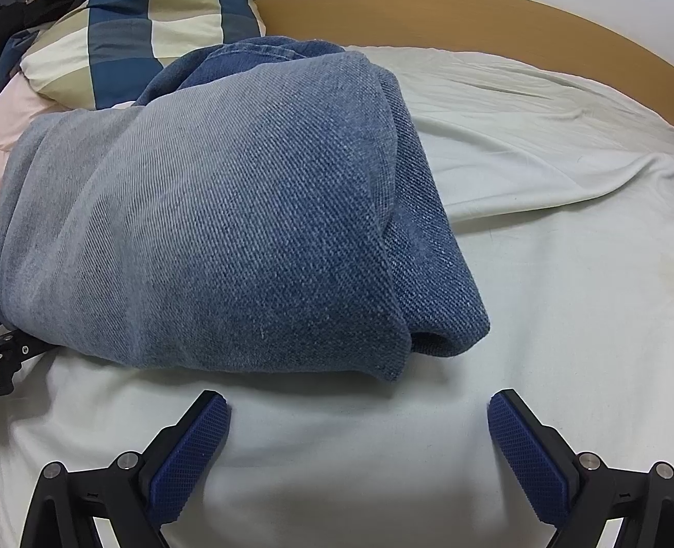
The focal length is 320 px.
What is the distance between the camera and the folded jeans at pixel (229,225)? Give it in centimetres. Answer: 8.1
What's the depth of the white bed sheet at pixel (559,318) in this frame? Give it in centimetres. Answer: 11.8
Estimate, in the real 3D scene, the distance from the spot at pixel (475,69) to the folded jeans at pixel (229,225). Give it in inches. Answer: 26.7
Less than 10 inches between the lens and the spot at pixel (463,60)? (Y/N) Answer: N
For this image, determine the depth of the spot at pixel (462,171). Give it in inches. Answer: 7.9
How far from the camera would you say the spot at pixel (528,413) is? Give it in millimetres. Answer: 76
